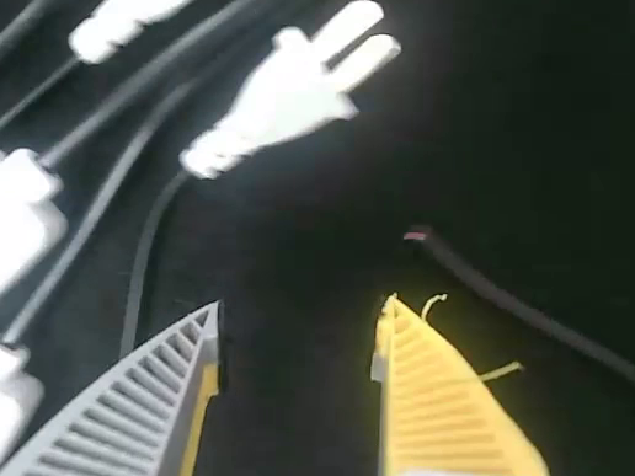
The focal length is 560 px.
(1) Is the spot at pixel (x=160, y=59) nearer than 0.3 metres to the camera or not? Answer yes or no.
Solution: Yes.
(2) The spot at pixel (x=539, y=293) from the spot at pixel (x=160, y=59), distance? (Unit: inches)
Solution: Estimated: 4.5 inches.
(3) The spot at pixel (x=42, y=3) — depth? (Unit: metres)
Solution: The spot at pixel (x=42, y=3) sits about 0.122 metres away.
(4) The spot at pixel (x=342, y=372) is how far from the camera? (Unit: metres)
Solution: 0.154 metres or so.
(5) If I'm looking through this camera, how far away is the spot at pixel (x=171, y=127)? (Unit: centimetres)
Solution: I'd estimate 13.3 centimetres.
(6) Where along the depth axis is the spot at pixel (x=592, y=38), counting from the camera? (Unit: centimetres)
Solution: The camera is 14.2 centimetres from the spot at pixel (x=592, y=38).
